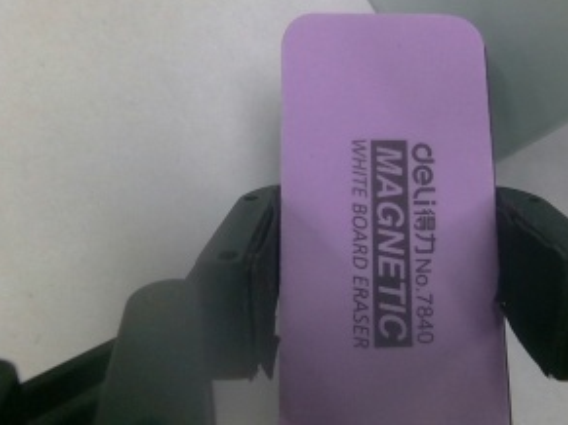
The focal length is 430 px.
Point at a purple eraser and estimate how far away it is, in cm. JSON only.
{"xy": [393, 332], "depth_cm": 7.9}
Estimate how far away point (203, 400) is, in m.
0.046
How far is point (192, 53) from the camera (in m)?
0.139
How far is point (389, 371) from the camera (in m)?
0.078
